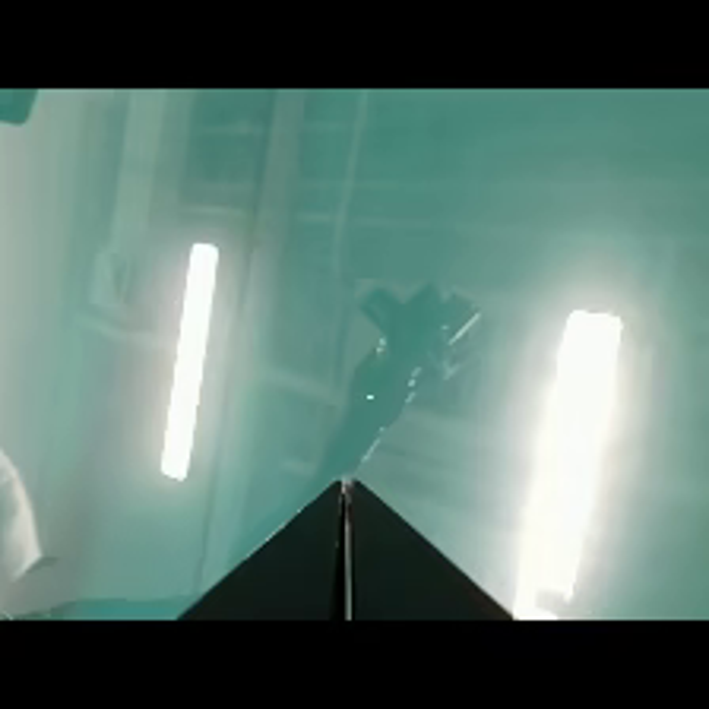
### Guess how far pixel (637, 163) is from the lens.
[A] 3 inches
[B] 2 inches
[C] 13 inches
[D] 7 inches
C

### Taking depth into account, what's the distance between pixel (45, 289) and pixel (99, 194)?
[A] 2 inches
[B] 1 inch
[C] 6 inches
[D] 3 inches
D

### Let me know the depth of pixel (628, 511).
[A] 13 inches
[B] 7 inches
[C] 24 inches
A

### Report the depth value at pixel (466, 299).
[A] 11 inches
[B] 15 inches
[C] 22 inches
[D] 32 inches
B

